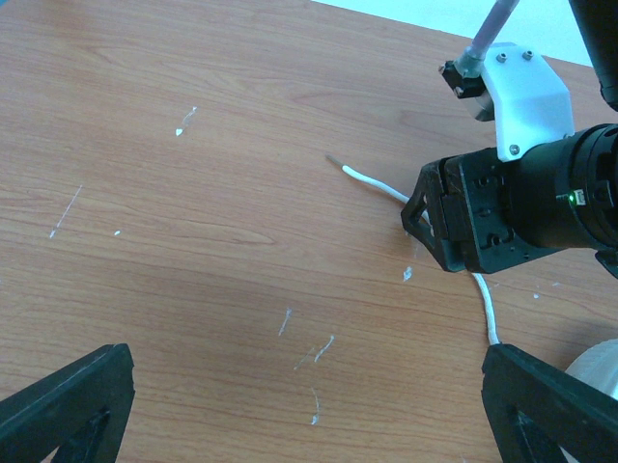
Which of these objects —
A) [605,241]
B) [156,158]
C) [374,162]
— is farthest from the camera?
[374,162]

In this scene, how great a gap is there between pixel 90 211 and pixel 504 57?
10.97 inches

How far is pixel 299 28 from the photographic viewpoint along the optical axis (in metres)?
0.444

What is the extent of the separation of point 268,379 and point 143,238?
127 mm

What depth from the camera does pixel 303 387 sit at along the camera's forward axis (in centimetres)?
21.9

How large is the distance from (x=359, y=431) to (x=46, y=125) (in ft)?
1.057

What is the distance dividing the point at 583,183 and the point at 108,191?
0.286 m

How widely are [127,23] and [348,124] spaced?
0.261m

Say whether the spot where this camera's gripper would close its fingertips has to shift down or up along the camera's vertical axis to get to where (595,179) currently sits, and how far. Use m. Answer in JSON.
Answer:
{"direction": "up", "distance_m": 0.057}

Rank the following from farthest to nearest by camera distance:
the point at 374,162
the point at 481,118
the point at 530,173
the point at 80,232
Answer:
the point at 374,162 → the point at 80,232 → the point at 481,118 → the point at 530,173

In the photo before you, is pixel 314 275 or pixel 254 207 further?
pixel 254 207

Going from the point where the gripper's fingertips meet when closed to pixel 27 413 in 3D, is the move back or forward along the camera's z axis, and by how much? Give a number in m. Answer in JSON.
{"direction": "back", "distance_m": 0.033}

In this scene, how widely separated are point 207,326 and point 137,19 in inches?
14.01

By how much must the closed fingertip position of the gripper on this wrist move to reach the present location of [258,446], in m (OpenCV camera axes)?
(-0.026, 0.079, 0.103)

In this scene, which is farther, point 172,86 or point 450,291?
point 172,86

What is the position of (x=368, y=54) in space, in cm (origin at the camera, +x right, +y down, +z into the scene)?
(7.3, -20.7, 43.4)

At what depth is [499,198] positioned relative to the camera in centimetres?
20.1

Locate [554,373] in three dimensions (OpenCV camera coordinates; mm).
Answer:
(50, 28, 75)

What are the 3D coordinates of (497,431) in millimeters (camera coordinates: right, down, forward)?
(45, 46, 87)

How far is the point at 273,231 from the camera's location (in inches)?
10.91

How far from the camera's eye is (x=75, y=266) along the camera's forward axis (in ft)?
0.783

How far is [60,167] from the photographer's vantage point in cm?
27.9

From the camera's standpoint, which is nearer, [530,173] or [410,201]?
[530,173]

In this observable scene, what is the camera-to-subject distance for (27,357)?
0.673 feet

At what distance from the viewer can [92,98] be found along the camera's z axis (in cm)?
32.5

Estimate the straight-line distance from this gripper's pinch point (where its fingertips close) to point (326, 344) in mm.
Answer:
145

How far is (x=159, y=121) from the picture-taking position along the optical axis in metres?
0.322
